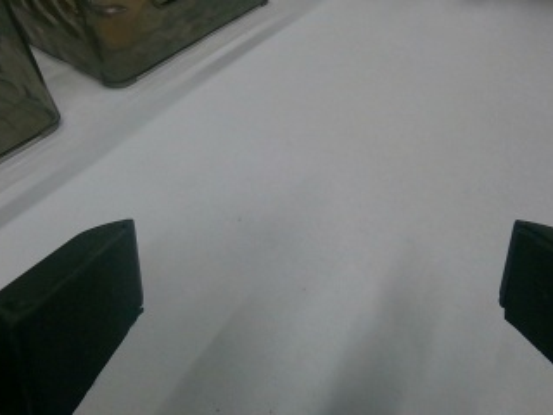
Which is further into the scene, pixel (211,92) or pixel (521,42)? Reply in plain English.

Between pixel (211,92) and pixel (521,42), the object deeper in the scene is pixel (521,42).

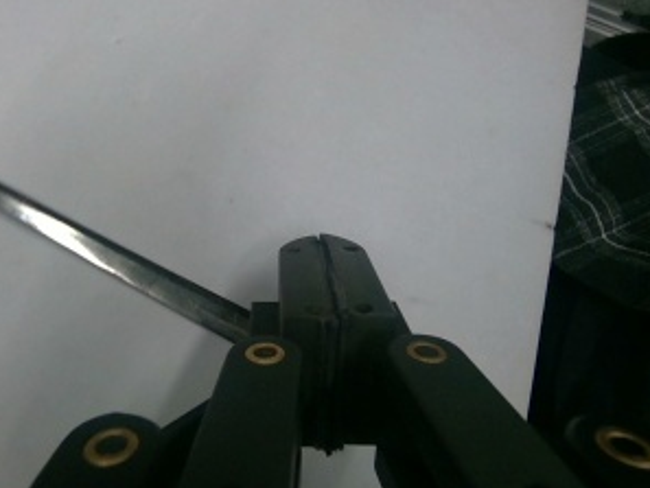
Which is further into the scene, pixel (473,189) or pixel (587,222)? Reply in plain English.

Between pixel (473,189) and pixel (587,222), the object deeper in the scene is pixel (587,222).

